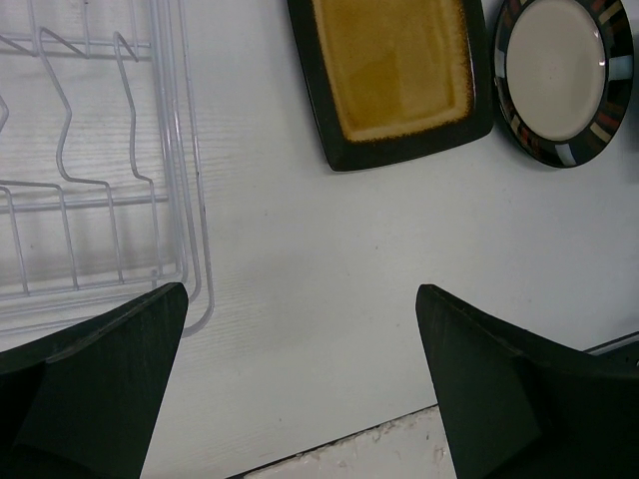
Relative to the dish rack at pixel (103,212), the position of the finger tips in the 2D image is lower.
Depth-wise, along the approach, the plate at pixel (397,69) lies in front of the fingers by 284 millimeters.
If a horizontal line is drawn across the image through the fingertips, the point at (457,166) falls above it.
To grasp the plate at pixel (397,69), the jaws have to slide right.
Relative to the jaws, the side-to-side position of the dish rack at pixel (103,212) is 161 millimeters to the left.
